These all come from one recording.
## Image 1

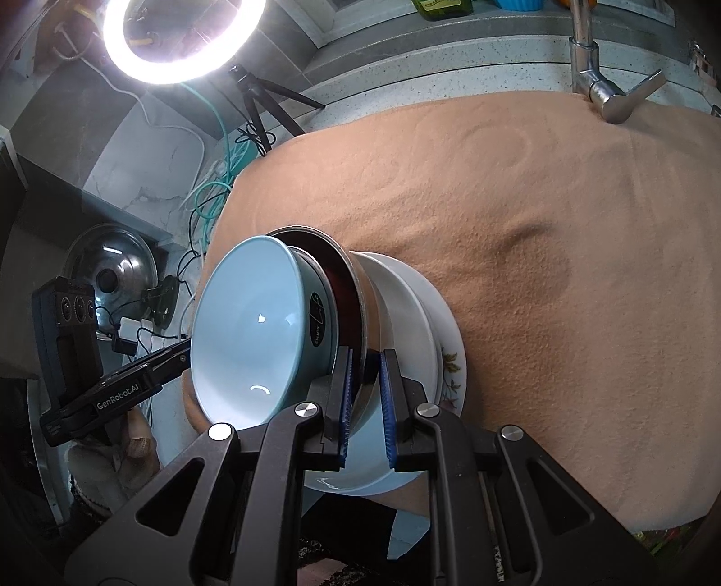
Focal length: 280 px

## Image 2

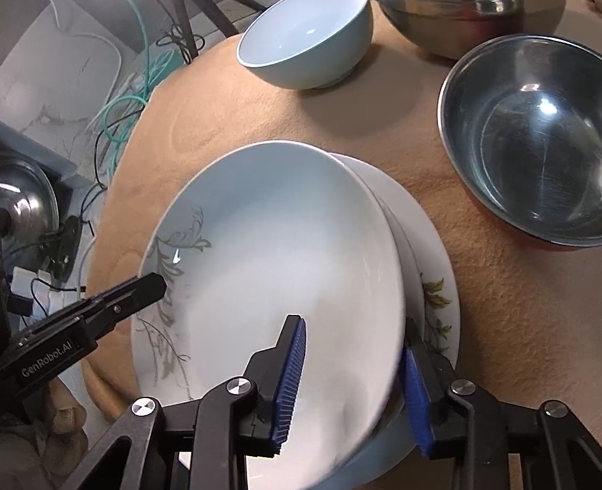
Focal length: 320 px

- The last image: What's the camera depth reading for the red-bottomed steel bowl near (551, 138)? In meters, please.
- ~0.122m
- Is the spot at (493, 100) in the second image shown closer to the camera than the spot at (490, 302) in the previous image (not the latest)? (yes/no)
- Yes
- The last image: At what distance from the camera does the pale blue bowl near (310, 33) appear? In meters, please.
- ~0.228m
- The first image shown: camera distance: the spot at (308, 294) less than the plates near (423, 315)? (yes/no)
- Yes
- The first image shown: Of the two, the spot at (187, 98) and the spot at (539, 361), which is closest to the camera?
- The spot at (539, 361)
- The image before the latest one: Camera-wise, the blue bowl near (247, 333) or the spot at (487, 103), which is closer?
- The blue bowl near (247, 333)
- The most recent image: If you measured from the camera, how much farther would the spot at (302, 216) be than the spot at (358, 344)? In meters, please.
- ~0.036m
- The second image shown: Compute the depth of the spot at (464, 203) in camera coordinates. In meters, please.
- ~0.158m
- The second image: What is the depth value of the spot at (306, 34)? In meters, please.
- ~0.230m
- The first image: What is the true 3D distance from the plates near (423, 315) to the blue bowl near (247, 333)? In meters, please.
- ~0.105m
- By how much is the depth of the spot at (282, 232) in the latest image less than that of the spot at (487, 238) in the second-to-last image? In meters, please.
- 0.030m
